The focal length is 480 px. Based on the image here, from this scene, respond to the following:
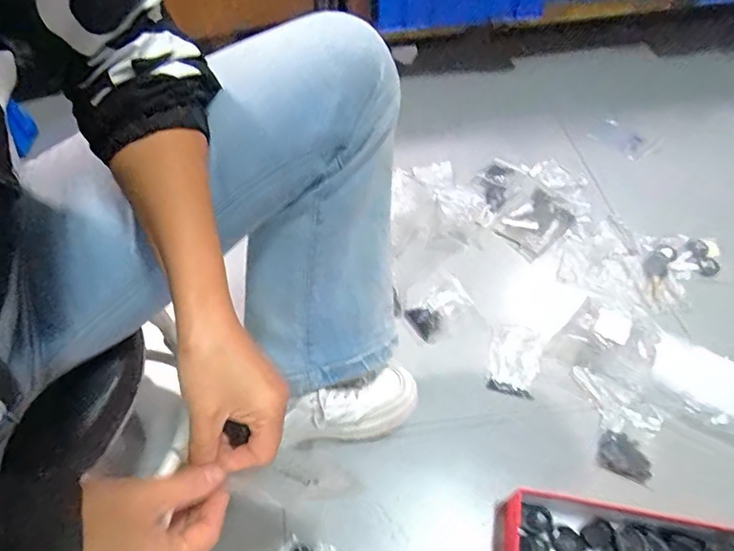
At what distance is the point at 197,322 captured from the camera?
28.8 cm

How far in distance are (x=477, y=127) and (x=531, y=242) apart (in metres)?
0.563

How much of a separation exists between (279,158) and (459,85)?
3.215 ft

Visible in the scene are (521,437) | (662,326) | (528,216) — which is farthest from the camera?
(528,216)

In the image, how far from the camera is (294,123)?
14.12 inches

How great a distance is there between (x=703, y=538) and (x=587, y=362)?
22.4cm

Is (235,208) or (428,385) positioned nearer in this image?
(235,208)

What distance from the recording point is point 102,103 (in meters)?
0.299

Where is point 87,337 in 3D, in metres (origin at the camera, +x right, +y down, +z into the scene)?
(-0.211, 0.047, 0.353)

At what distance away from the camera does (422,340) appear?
0.691 metres

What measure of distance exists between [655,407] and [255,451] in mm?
555

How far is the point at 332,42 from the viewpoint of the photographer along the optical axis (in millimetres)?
369

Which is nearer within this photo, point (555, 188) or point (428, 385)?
point (428, 385)

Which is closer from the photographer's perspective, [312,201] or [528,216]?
[312,201]

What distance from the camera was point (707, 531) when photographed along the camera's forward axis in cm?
50.8

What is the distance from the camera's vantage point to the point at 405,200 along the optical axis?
76.2 centimetres

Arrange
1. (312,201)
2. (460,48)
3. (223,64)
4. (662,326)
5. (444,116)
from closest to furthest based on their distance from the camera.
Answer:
1. (223,64)
2. (312,201)
3. (662,326)
4. (460,48)
5. (444,116)

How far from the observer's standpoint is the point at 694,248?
0.792 metres

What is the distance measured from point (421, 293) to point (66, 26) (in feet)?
1.758

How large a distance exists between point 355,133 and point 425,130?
1.036 meters

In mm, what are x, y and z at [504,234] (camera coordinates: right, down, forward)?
(225, -66, 805)

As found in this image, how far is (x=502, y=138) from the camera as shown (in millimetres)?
1209

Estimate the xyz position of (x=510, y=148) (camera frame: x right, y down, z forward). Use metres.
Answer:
(0.347, -0.306, 1.202)
